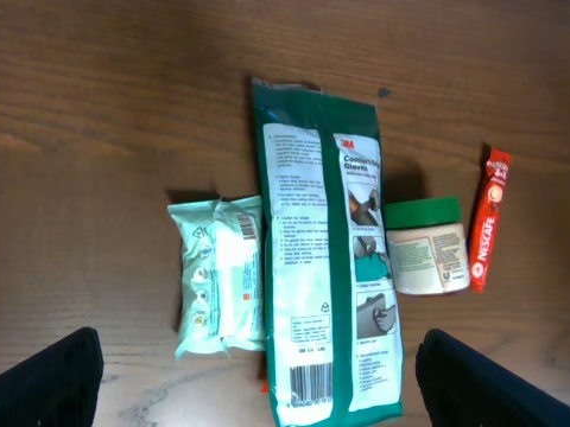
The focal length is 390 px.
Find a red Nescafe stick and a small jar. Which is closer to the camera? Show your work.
Red Nescafe stick: pixel (498, 165), depth ≈ 41.4 cm
Small jar: pixel (424, 225), depth ≈ 32.5 cm
Comparison: 32.5 < 41.4
Closer to the camera: small jar
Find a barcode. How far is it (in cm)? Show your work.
Position in the image: (310, 377)
Opposite edges: (310, 365), (312, 403)
Size in the image = √((312 - 310)² + (403 - 365)²) = 38 px
Physical size ≈ 2.9 cm
Depth = focal length × physical size / size in the image = 390 × 2.9 / 38 = 29.8 cm
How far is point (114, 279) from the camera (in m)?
0.310
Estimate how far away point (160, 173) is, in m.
0.325
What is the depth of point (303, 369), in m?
0.292
